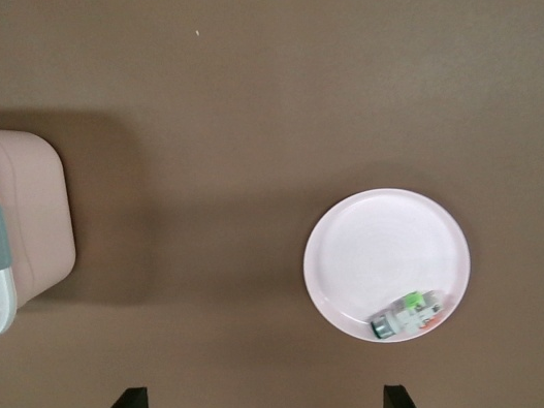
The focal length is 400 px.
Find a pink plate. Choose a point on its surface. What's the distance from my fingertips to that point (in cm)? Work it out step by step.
Where the fingertips would meet: pixel (265, 394), depth ≈ 16.4 cm
Pink plate: pixel (373, 247), depth ≈ 46.7 cm
Ahead = object depth − fingertip depth = 46.7 − 16.4 = 30.3 cm
Right of the fingertips ≈ 10.5 cm
Down from the fingertips ≈ -6.1 cm
Distance = √(ahead² + right² + down²) = √(30.3² + 10.5² + (-6.1)²) = 32.6 cm
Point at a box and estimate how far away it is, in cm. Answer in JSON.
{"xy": [2, 258], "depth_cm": 38.4}
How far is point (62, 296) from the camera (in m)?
0.563
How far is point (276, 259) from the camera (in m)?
0.494
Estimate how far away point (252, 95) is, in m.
0.446
